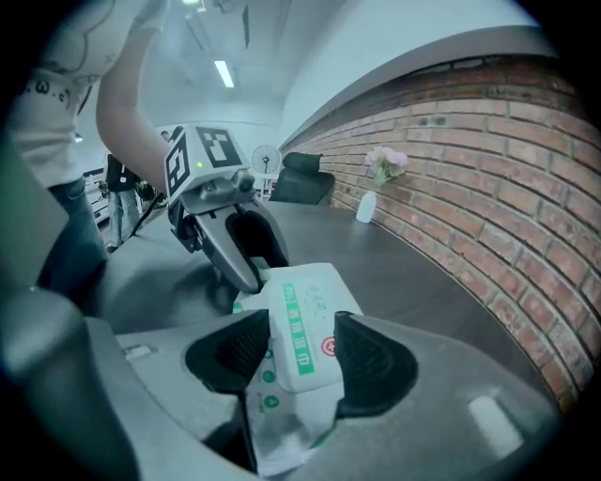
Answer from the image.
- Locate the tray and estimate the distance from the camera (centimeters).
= can't see any tray
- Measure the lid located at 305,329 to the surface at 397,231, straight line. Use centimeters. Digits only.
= 55.9
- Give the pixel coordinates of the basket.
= not in this picture
